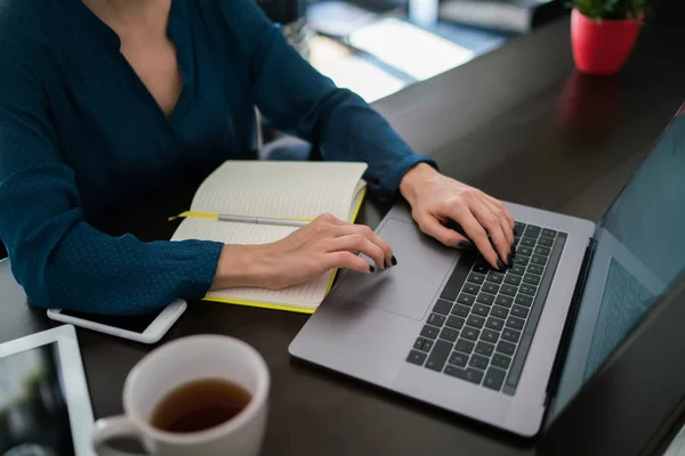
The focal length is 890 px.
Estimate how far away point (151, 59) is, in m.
1.186
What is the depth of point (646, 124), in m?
1.308
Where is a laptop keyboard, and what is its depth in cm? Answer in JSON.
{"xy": [491, 314], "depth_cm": 93.7}
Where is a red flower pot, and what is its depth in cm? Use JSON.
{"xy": [602, 43], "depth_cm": 140.7}
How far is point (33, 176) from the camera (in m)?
0.983
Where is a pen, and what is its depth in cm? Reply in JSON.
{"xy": [264, 220], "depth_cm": 106.9}
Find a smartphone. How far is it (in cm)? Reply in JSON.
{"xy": [126, 323], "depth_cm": 94.2}
